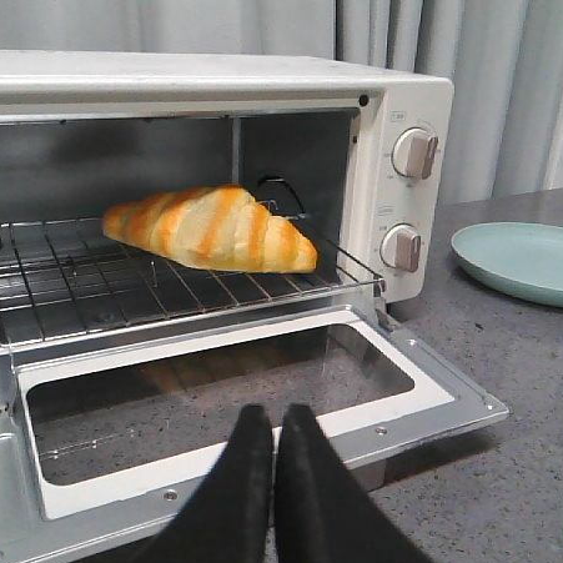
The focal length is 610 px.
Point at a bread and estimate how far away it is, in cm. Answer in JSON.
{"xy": [202, 227], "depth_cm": 41.0}
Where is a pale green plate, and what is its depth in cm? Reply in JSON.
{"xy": [548, 265], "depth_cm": 65.9}
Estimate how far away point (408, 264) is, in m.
0.48
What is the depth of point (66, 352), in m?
0.40
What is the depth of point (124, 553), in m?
0.30
